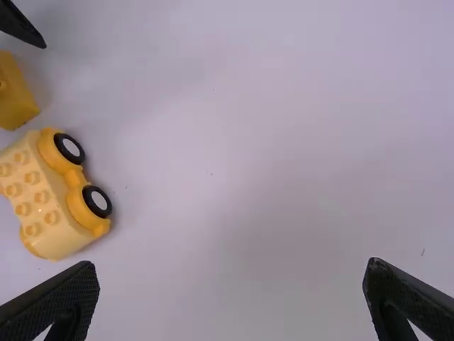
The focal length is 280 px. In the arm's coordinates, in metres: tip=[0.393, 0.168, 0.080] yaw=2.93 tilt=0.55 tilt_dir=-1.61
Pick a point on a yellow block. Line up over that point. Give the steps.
Yellow block: pixel (19, 108)
Going straight down, the gripper lands at: (247, 234)
Error right in the image ≈ -0.184 m
Error up in the image ≈ 0.103 m
Image right, in the arm's axes = (cos(yaw), sin(yaw)) = (cos(2.93), sin(2.93)) = (-0.978, 0.210)
Image up, in the arm's axes = (-sin(yaw), cos(yaw)) = (-0.210, -0.978)
Move = error right * image right + error up * image up = -0.184 * (-0.978, 0.210) + 0.103 * (-0.210, -0.978) = (0.158, -0.139) m
New position = tip + move = (0.393, 0.168) + (0.158, -0.139) = (0.551, 0.029) m
Length of the move = sqrt(0.158^2 + (-0.139)^2) = 0.210 m
Lined up before the move (within 0.02 m)? 0.210 >= 0.02, so no
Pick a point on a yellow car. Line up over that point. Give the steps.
Yellow car: pixel (62, 211)
Going straight down, the gripper lands at: (247, 234)
Error right in the image ≈ -0.124 m
Error up in the image ≈ 0.019 m
Image right, in the arm's axes = (cos(yaw), sin(yaw)) = (cos(2.93), sin(2.93)) = (-0.978, 0.210)
Image up, in the arm's axes = (-sin(yaw), cos(yaw)) = (-0.210, -0.978)
Move = error right * image right + error up * image up = -0.124 * (-0.978, 0.210) + 0.019 * (-0.210, -0.978) = (0.117, -0.045) m
New position = tip + move = (0.393, 0.168) + (0.117, -0.045) = (0.510, 0.123) m
Length of the move = sqrt(0.117^2 + (-0.045)^2) = 0.125 m
Lined up before the move (within 0.02 m)? 0.125 >= 0.02, so no
